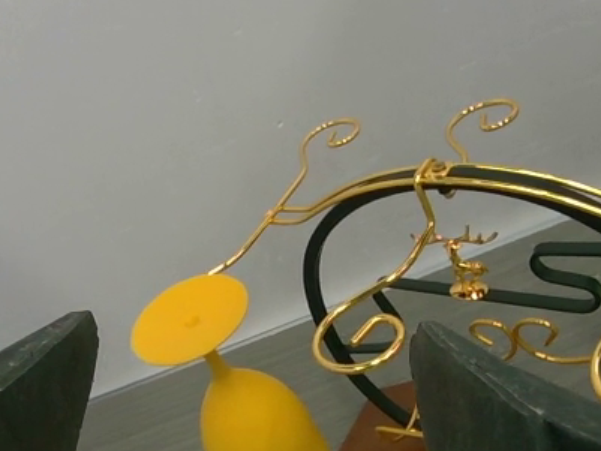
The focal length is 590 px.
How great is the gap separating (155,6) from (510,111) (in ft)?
1.267

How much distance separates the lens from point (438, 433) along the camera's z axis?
126 mm

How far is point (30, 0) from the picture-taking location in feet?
1.668

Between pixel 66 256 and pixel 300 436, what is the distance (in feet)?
1.204

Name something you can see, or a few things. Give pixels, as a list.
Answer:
- orange glass [264, 444]

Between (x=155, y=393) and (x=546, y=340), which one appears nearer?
(x=546, y=340)

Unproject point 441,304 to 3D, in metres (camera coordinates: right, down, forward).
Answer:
(0.156, 0.089, 0.661)

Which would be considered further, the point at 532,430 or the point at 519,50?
the point at 519,50

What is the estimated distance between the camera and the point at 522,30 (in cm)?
61.9

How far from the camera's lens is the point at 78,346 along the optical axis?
0.130 m

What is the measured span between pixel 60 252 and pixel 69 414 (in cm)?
54.5

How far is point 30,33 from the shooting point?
0.520 meters

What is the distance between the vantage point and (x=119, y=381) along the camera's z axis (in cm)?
72.1

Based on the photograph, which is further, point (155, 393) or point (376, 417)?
point (155, 393)

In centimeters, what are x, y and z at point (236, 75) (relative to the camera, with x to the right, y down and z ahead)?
(-6.3, -14.5, 57.9)

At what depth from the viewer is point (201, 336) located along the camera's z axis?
0.331 meters

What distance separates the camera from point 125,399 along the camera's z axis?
0.687 meters

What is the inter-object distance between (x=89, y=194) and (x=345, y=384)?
332mm
